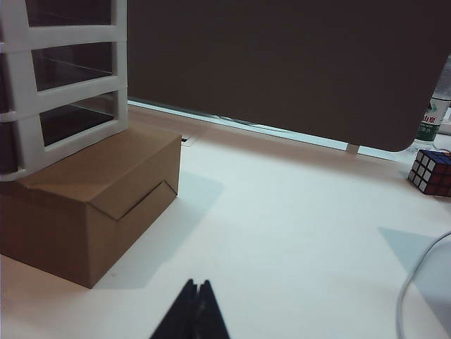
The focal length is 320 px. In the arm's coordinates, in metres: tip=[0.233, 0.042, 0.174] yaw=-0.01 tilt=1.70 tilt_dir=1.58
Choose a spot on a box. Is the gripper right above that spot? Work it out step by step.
Box: pixel (92, 205)
Spot straight below the gripper: below the image
Gap right in the image ~ -0.092 m
Gap up in the image ~ 0.149 m
Image right, in the arm's axes = (cos(yaw), sin(yaw)) = (cos(-0.01), sin(-0.01)) = (1.000, -0.010)
Image up, in the arm's axes = (-sin(yaw), cos(yaw)) = (0.010, 1.000)
Move = gap right * image right + gap up * image up = -0.092 * (1.000, -0.010) + 0.149 * (0.010, 1.000) = (-0.091, 0.150) m
New position = tip + move = (0.233, 0.042) + (-0.091, 0.150) = (0.142, 0.192) m
Length of the move = sqrt((-0.091)**2 + 0.150**2) = 0.175 m
Lined up (within 0.02 m)? 0.175 >= 0.02, so no
